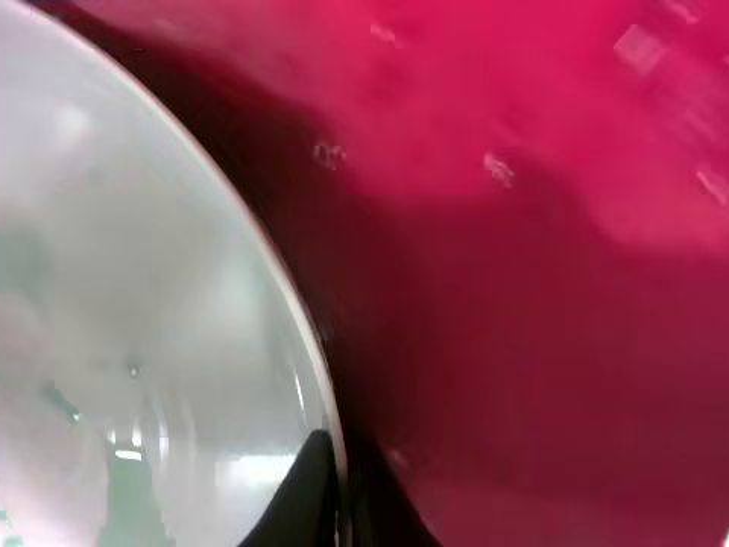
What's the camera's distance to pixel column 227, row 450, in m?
0.098 m.

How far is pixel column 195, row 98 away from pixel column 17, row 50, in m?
0.036 m.

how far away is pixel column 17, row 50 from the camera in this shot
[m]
0.091 m.

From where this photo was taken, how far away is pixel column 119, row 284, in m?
0.096 m.

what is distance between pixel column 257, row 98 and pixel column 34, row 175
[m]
0.049 m.

